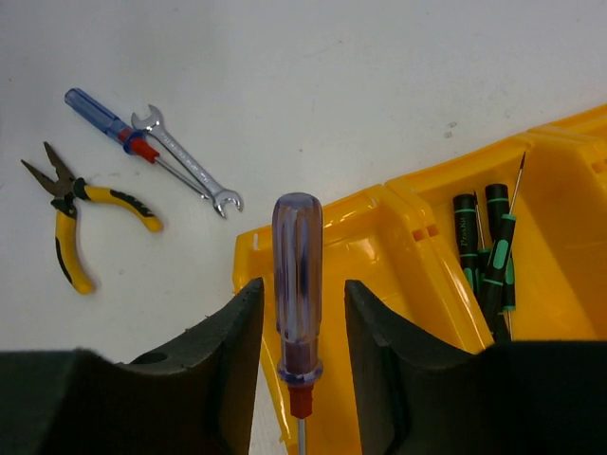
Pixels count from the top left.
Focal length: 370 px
Compute the norm of the vector from the point at (386,345) to the point at (6,209). (Unit: metres) Round it.
~0.40 m

Compute the norm of the vector from the point at (433,245) to the point at (420,295). (Unit: metres) Round it.
~0.04 m

Compute the norm of the vector from the point at (193,182) to the point at (229,181). (Unit: metres) Round it.
~0.03 m

Give me the range from the camera to the point at (229,181). (Unit: metres) Round it.
Estimated at 0.33 m.

the point at (206,124) further from lens than the point at (433,245)
Answer yes or no.
Yes

Need depth of the point at (420,295) from the camera. (Unit: metres) Round it.
That's 0.24 m.

Estimate the distance between the camera and the point at (193,182). (Unit: metres) Round it.
Somewhere near 0.33 m.

